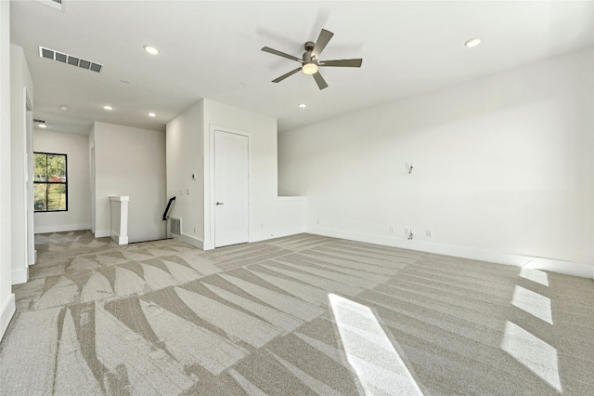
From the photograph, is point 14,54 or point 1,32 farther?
point 14,54

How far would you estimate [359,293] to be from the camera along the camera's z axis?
2.68m

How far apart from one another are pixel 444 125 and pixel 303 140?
11.8 ft

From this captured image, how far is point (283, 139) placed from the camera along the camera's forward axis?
7.45 m

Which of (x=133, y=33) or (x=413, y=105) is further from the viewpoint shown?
(x=413, y=105)

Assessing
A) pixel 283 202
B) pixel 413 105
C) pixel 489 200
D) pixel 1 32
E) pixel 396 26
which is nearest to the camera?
pixel 1 32

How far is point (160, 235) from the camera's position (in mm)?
7184

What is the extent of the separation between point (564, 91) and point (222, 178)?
5.74 metres

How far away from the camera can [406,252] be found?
4.46m

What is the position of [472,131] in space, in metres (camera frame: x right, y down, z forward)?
(3.02, -1.14, 4.01)

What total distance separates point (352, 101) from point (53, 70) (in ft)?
16.7

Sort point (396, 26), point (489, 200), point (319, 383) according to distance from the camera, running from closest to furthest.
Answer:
point (319, 383) → point (396, 26) → point (489, 200)

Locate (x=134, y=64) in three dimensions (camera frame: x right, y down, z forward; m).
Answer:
(-2.39, -1.95, 3.42)

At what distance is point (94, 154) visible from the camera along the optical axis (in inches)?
250

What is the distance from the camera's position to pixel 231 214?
5.14 meters

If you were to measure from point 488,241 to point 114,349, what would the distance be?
5.01 m

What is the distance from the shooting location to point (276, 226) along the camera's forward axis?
19.9ft

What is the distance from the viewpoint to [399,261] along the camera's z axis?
3875mm

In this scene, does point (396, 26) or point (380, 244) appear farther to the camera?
point (380, 244)

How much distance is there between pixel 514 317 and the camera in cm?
217

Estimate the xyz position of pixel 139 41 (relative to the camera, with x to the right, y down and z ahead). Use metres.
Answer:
(-1.96, -1.95, 2.90)

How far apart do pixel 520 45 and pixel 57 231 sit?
439 inches

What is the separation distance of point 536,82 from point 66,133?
11229mm
